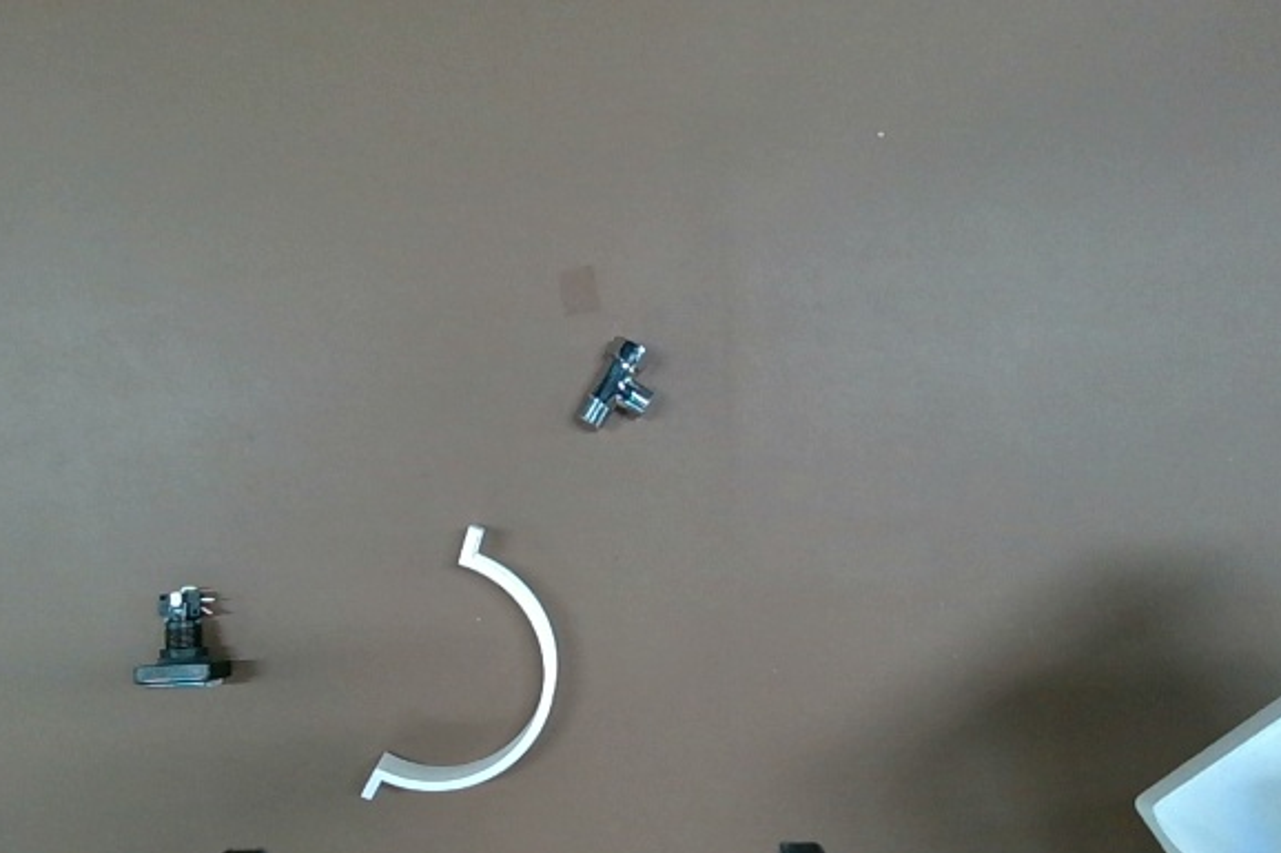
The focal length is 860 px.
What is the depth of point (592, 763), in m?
0.580
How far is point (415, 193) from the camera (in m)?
0.550
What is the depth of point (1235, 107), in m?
0.537
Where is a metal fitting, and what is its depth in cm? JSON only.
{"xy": [617, 388], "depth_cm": 54.5}
